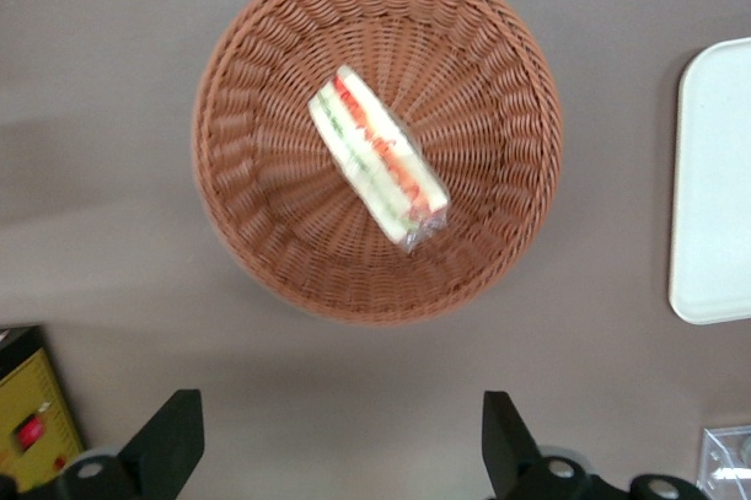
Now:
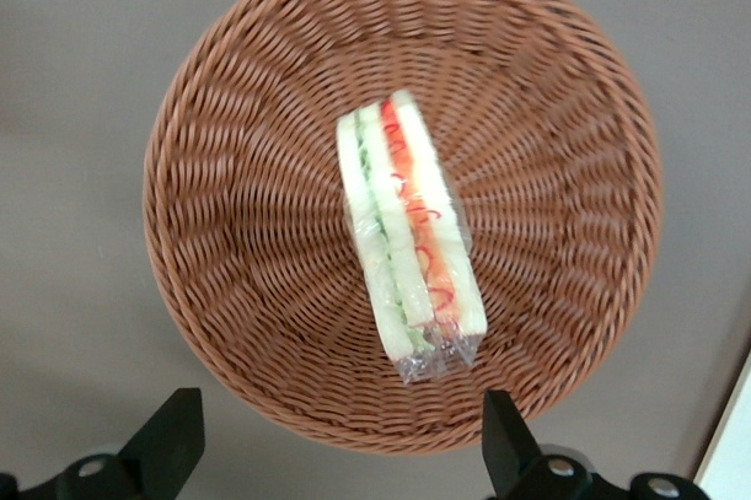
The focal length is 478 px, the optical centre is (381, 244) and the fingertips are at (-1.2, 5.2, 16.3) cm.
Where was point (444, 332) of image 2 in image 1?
[421, 213]
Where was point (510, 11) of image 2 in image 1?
out of view
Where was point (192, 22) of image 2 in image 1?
[184, 78]
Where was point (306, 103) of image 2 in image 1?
[283, 100]
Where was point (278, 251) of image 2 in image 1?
[304, 211]
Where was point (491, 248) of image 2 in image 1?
[450, 149]
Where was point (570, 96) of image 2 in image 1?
[459, 19]
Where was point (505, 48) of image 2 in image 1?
[401, 4]
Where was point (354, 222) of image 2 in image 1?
[343, 169]
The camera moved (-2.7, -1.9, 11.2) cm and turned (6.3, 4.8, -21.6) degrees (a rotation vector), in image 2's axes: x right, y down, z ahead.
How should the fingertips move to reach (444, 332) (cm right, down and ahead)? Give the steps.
In image 1: (421, 213)
Lens distortion: small
Corrected for the turn = (421, 213) rotated by (-6.3, -4.8, 21.6) degrees = (381, 274)
Disparity in x = 381 - 444 = -63 px
Pixels from centre = 381 - 381 = 0 px
Depth = (focal length × move right - pixels from centre × move ahead) / disparity = (478 × (-2.7) - 0 × 11.2) / (-63) = (-1290.6 - 0) / (-63) = -1290.6 / (-63) = 20.5 cm
Right of the camera = (x - centre x) × depth / focal length = (444 - 381) × 20.5 / 478 = 2.7 cm
Down from the camera = (y - centre y) × depth / focal length = (332 - 244) × 20.5 / 478 = 3.8 cm
From the fingertips = (right, down, depth) - fingertips = (2.7, 3.8, 20.5) - (-1.2, 5.2, 16.3) = (3.9, -1.4, 4.2) cm
Is that point where the fingertips would close? no
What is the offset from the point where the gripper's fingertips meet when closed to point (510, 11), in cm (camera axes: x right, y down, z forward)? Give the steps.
In image 1: out of view, so can't triangulate
Estimated depth ≈ 24.9 cm
Right of the camera = (x - centre x) × depth / focal length = (510 - 381) × 24.9 / 478 = 6.7 cm
Down from the camera = (y - centre y) × depth / focal length = (11 - 244) × 24.9 / 478 = -12.1 cm
From the fingertips = (right, down, depth) - fingertips = (6.7, -12.1, 24.9) - (-1.2, 5.2, 16.3) = (7.9, -17.3, 8.6) cm
Is that point where the fingertips would close? no
